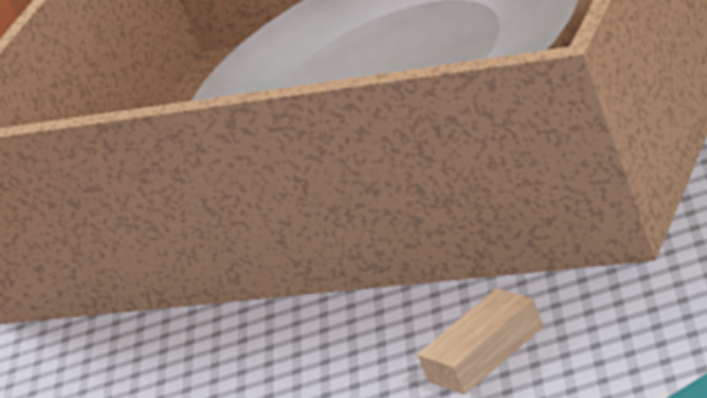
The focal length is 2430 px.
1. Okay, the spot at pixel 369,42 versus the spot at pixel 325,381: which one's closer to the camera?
The spot at pixel 325,381
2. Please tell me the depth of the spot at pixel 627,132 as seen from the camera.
About 3.9 feet
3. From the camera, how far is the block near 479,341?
About 3.8 feet
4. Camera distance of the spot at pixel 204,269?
About 4.3 feet
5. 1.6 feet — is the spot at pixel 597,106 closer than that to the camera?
No
